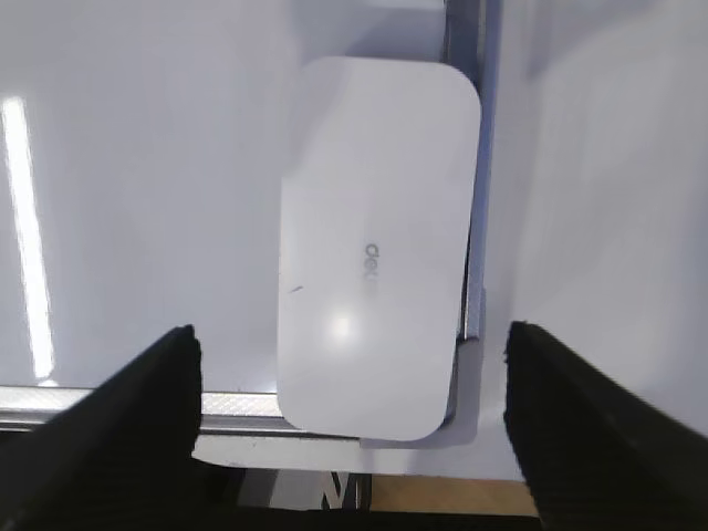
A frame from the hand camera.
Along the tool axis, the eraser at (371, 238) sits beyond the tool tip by 60 mm.
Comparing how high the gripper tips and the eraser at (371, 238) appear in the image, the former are lower.
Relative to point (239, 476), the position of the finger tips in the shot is higher.
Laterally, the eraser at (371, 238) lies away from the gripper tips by 8 mm right.
